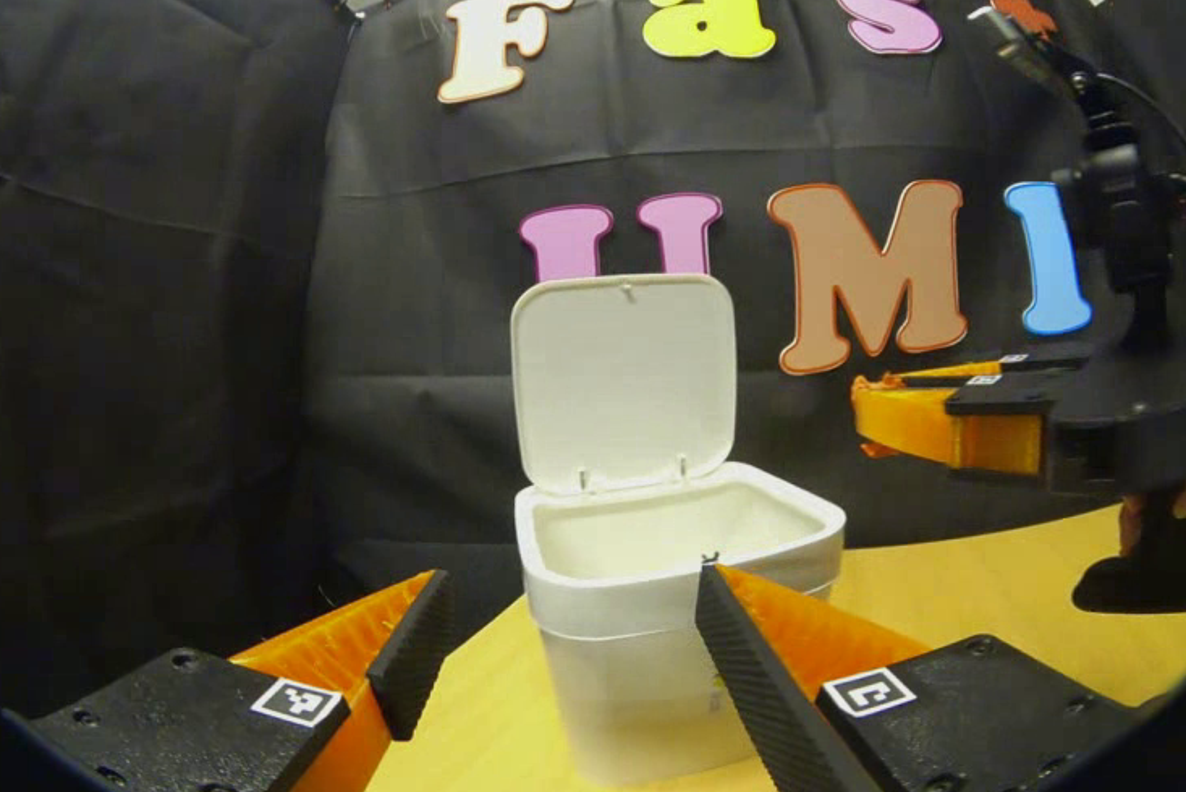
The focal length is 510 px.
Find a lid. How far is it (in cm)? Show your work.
Location: (625, 337)
Edges: (513, 390), (736, 376)
Apparent span = sqrt((736 - 513)^2 + (390 - 376)^2) = 223 px
True span ≈ 19.0 cm
Depth = focal length * true span / apparent span = 510 * 19.0 / 223 = 43.5 cm
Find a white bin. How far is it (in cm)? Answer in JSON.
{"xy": [639, 504], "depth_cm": 41.6}
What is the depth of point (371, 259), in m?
0.869
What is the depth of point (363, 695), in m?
0.071
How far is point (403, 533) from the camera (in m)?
0.852
